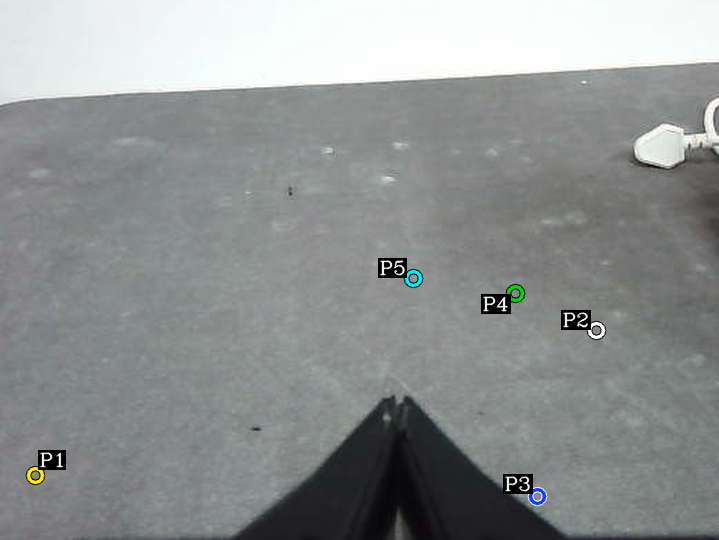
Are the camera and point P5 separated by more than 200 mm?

Yes

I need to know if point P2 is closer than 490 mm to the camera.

Yes

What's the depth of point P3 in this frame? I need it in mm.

~239 mm

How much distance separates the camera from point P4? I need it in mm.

~354 mm

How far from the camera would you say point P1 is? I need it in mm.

~265 mm

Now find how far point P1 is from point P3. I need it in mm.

~204 mm

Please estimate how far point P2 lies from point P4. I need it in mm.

~51 mm

